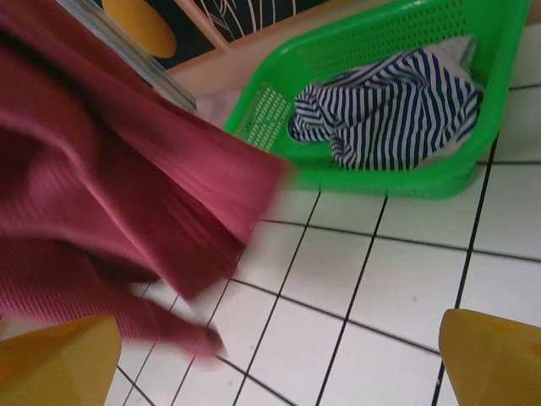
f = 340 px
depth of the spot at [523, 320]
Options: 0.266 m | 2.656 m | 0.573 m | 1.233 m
0.266 m

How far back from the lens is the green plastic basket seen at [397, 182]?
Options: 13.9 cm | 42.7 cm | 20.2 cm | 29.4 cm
29.4 cm

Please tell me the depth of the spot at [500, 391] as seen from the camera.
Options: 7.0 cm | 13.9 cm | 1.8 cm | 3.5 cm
7.0 cm

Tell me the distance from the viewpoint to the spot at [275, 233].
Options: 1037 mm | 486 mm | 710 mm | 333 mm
486 mm

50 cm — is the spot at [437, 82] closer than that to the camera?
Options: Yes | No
Yes

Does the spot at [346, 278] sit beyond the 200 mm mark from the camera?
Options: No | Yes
Yes

